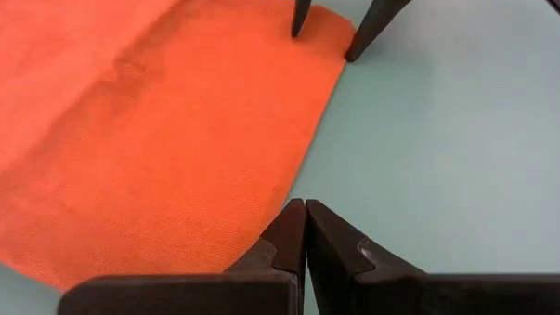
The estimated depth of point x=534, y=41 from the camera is 0.25 meters.
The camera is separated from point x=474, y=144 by 0.18 meters.
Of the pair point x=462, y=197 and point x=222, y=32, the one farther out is point x=222, y=32.
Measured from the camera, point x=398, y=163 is 0.17 meters away.
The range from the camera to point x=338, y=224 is 0.08 meters.
